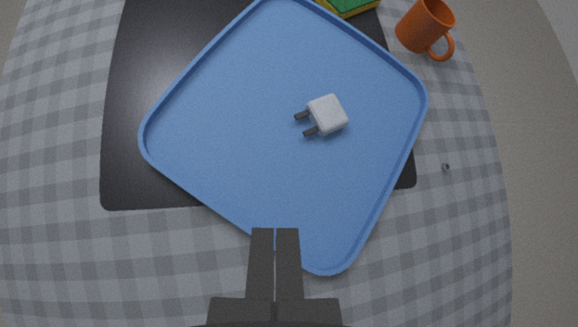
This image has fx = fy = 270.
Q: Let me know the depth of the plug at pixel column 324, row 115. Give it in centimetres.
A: Approx. 30.7 centimetres.
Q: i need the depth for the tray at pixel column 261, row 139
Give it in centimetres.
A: Approx. 30.7 centimetres.
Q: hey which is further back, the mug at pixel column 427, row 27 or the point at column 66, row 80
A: The mug at pixel column 427, row 27.
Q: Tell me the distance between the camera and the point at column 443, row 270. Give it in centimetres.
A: Approx. 32.8 centimetres.
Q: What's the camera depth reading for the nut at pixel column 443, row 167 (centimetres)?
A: Approx. 35.2 centimetres.
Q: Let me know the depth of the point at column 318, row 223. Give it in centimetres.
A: Approx. 30.1 centimetres.
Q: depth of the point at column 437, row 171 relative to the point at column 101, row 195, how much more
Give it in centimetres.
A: Approx. 9.7 centimetres.
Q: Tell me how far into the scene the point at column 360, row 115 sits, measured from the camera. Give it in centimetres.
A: Approx. 34.1 centimetres.
